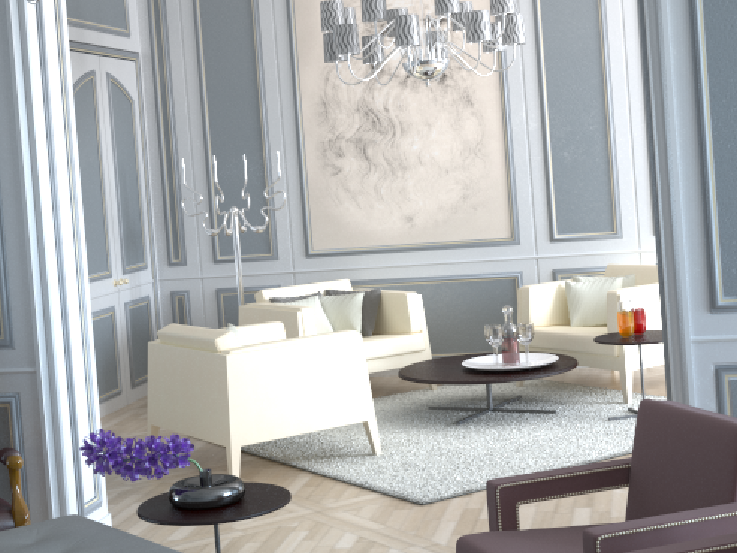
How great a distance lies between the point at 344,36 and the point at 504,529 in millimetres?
3352

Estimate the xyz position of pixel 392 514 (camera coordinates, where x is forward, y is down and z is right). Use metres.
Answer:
(4.84, 0.86, 0.09)

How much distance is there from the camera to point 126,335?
7.71m

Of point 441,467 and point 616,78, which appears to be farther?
point 616,78

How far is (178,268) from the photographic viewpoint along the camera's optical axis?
26.9ft

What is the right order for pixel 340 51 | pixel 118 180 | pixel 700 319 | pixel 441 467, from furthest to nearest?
1. pixel 118 180
2. pixel 340 51
3. pixel 441 467
4. pixel 700 319

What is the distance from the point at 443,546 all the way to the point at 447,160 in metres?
3.75

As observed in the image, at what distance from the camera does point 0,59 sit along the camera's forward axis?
441cm

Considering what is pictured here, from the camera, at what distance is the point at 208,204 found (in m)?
8.12

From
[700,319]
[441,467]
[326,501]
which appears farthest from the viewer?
[441,467]

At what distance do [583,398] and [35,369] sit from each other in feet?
10.4

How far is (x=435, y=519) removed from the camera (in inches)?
186

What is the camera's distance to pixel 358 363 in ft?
18.9

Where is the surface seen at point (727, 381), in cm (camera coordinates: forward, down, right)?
(403, 32, 108)

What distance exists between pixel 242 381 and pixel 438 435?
43.6 inches

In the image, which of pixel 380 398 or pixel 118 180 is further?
pixel 118 180

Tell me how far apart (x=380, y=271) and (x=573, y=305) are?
1.33 meters

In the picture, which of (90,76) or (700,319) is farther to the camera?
(90,76)

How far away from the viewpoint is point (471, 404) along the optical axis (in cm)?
681

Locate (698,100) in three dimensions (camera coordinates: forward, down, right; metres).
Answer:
(3.96, -0.53, 0.99)

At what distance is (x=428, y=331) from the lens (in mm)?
7920

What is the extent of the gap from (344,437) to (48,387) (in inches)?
79.6

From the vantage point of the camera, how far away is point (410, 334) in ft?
23.8
